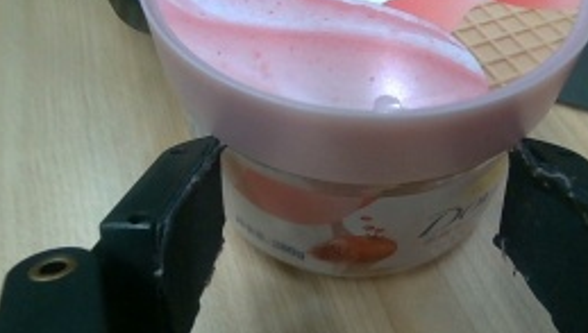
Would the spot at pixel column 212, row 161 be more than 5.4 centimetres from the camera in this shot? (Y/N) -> Y
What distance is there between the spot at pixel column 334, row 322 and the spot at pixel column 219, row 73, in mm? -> 84
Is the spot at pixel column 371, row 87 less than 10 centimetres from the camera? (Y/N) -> Y
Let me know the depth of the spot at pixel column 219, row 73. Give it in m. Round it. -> 0.08
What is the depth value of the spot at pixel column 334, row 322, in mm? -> 135
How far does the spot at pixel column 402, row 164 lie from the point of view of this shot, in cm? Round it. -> 9
